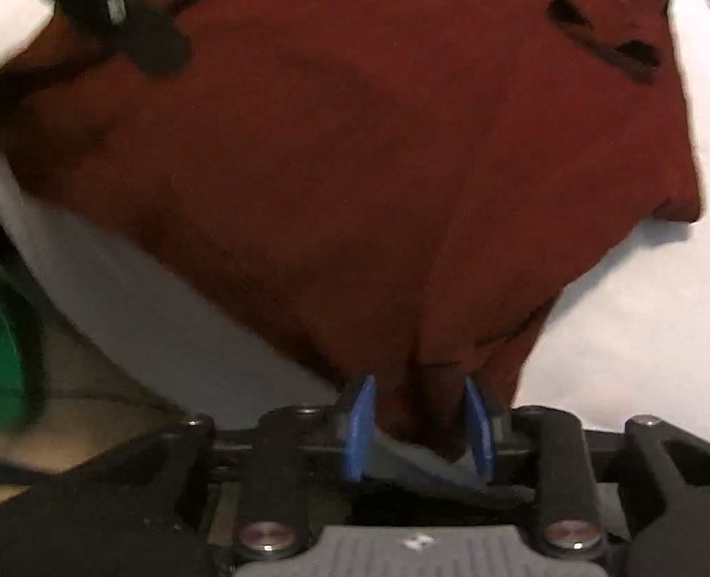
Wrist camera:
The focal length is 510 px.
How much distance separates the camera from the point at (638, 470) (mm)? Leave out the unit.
73

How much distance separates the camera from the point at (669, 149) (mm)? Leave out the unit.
257

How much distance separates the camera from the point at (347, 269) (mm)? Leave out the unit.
202

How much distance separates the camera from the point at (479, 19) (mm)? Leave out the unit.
292

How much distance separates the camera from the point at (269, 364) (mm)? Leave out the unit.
208

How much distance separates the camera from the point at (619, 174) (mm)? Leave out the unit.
238

